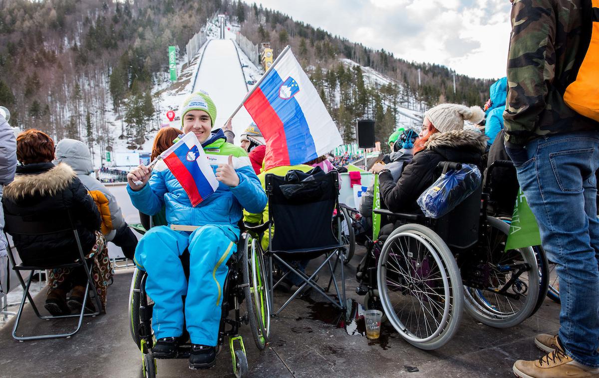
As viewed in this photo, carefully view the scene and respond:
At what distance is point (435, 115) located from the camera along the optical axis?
270 centimetres

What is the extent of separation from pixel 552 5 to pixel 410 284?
1.66 m

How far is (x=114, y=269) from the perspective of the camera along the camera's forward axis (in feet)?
15.6

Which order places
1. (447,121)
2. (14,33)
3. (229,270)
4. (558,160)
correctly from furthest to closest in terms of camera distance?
1. (14,33)
2. (447,121)
3. (229,270)
4. (558,160)

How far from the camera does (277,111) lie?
11.4 feet

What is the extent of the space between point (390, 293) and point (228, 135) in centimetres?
222

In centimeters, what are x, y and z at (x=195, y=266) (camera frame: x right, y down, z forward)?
(-53, 40, 194)

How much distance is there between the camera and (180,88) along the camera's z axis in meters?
63.7

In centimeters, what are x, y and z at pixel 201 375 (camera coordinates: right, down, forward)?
(-54, 103, 209)

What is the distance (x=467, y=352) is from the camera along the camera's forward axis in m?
2.20

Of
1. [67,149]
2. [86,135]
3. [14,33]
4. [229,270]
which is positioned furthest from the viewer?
[14,33]

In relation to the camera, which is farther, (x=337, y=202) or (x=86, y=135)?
(x=86, y=135)

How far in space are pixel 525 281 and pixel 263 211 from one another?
1.96m

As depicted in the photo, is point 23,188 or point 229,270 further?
point 23,188

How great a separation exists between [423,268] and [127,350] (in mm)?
1982

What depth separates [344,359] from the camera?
2197mm

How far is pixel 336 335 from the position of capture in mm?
2539

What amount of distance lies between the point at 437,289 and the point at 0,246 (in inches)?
121

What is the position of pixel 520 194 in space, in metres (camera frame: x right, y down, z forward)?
(1.28, 0.03, 2.19)

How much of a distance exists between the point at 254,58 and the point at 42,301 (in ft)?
265

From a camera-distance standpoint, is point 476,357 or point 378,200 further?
point 378,200

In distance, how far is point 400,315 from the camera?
2752 mm

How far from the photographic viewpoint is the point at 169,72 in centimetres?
7825
